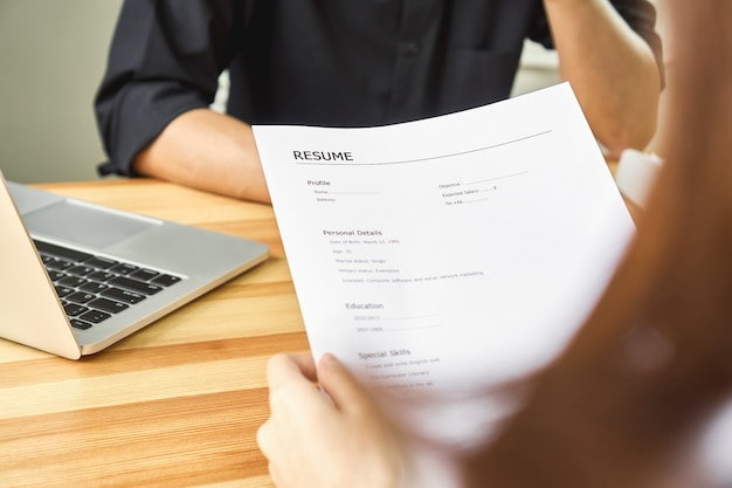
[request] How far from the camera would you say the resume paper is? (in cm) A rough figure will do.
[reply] 71
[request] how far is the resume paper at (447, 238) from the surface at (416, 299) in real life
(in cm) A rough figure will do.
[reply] 5
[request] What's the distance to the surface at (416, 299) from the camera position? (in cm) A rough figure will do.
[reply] 68
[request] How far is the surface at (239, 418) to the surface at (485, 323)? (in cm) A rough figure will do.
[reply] 16
